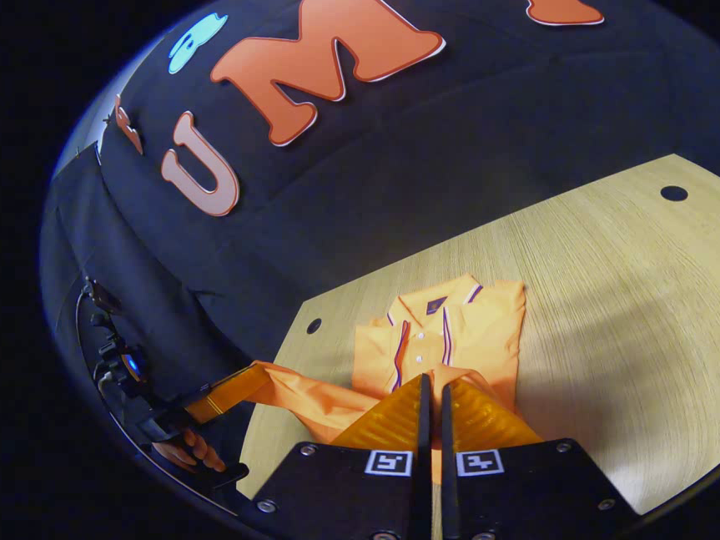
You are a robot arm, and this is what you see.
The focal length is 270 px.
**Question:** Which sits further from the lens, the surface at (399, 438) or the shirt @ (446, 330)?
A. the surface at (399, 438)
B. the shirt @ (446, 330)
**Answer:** B

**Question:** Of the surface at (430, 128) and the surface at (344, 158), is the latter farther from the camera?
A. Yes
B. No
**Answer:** A

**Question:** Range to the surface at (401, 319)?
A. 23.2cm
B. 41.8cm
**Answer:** B

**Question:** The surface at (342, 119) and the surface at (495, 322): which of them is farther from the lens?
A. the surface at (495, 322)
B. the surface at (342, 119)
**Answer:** B

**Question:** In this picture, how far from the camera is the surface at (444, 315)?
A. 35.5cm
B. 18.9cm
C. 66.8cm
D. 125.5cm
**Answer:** A

